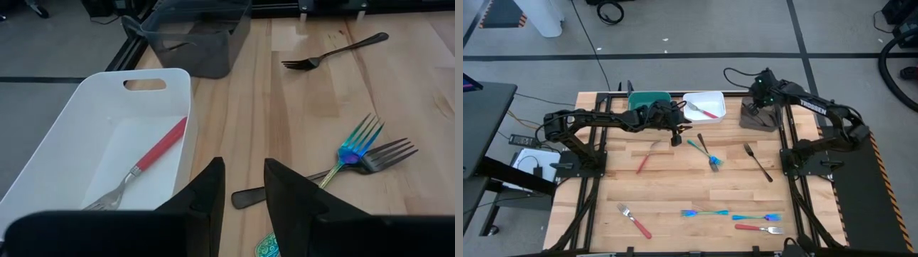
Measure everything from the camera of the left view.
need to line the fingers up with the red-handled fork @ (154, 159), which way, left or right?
Left
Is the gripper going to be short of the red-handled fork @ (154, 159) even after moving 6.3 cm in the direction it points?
Yes
